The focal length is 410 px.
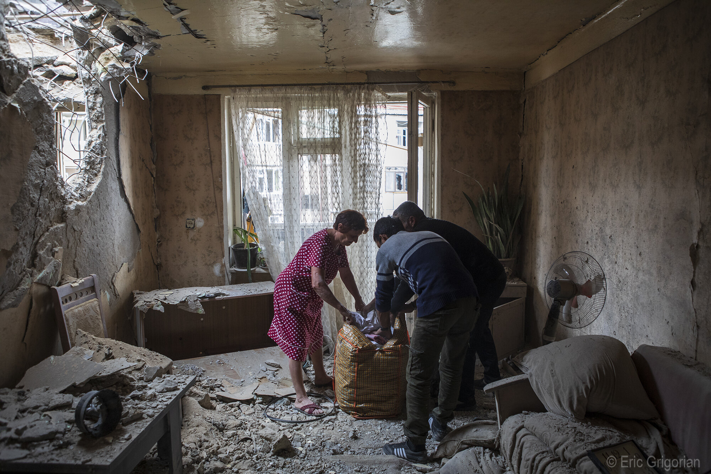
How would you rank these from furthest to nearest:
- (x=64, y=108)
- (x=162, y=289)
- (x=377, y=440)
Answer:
(x=162, y=289)
(x=64, y=108)
(x=377, y=440)

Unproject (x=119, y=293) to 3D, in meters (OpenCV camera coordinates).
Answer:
(-1.94, 0.46, 3.33)

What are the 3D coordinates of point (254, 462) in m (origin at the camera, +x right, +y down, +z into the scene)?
(-0.56, 1.25, 2.26)

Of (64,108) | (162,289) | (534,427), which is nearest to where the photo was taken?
(534,427)

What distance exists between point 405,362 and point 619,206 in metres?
1.70

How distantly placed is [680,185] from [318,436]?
2.47m

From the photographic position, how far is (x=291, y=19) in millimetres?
2752

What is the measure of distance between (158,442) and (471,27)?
3.34 m

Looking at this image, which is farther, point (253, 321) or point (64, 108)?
point (253, 321)

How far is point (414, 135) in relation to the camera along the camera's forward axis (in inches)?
161

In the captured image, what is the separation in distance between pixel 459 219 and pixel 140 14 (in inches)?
124

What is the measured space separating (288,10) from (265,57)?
1040 mm

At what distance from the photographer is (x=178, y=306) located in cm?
354

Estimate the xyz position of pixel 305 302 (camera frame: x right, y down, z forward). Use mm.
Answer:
(-353, 459, 2848)

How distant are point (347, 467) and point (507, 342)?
6.41 feet

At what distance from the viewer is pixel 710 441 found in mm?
1583

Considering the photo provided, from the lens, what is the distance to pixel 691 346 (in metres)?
2.03

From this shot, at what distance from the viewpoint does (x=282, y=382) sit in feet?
10.6

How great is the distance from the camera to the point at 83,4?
245 cm

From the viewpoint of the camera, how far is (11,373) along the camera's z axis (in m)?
2.07

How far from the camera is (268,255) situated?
402cm

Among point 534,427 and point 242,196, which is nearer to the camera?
point 534,427
